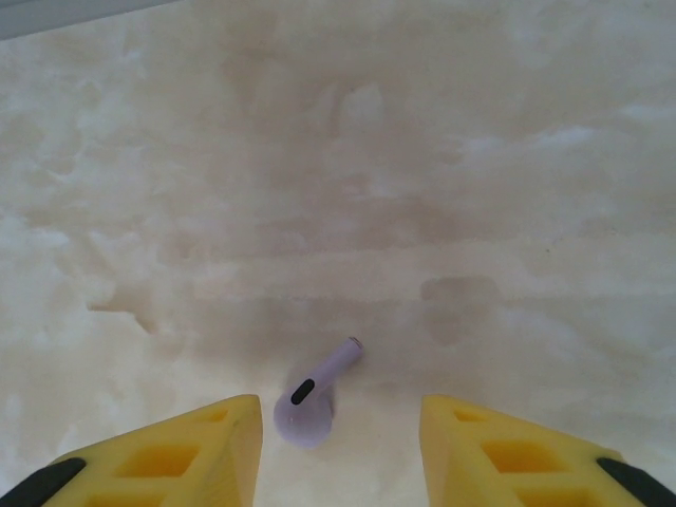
Give the pixel coordinates of a purple earbud. Don't guess: give 'skip' if it isn't shown.
column 316, row 397

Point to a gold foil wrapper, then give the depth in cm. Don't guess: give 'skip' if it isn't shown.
skip

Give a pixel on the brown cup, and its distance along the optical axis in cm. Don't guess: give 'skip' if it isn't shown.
skip

Depth to the surface at column 487, row 92, please. Measure in cm.
By my estimate, the surface at column 487, row 92 is 12.2 cm from the camera.

What's the straight distance from the surface at column 634, row 337 over to the surface at column 356, row 169 (cm)?
The Euclidean distance from the surface at column 634, row 337 to the surface at column 356, row 169 measures 8.8 cm.

